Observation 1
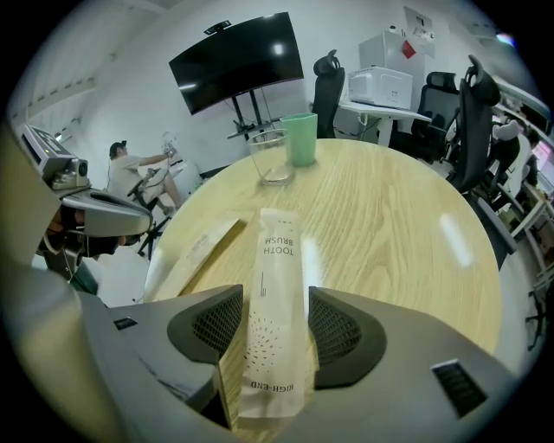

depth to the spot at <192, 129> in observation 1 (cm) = 213
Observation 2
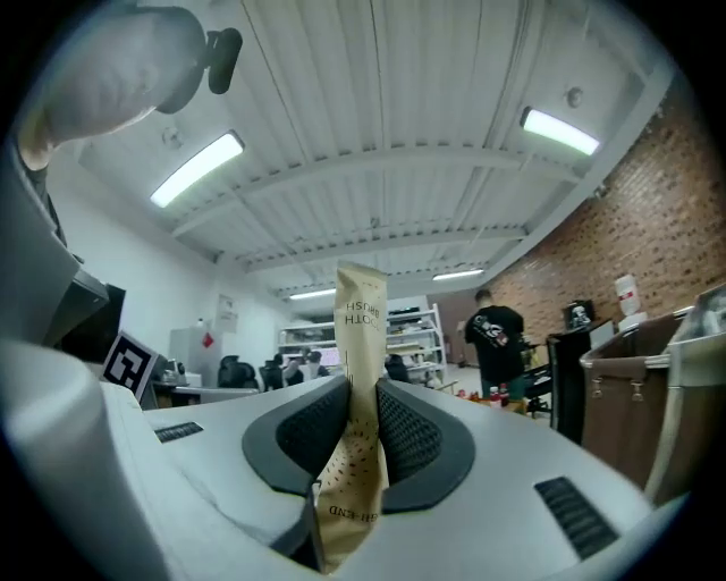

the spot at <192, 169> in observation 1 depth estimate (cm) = 268
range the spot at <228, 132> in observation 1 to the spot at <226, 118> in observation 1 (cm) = 28
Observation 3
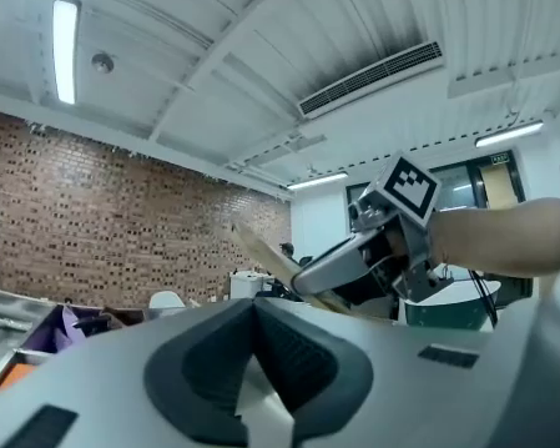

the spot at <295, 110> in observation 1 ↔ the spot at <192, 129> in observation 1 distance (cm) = 209
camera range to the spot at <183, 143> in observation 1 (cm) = 233
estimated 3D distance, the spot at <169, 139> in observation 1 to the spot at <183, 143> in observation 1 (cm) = 39
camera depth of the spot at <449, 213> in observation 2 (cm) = 332
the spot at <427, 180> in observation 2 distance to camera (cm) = 251
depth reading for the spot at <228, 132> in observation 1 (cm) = 224
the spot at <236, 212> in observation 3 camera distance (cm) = 498
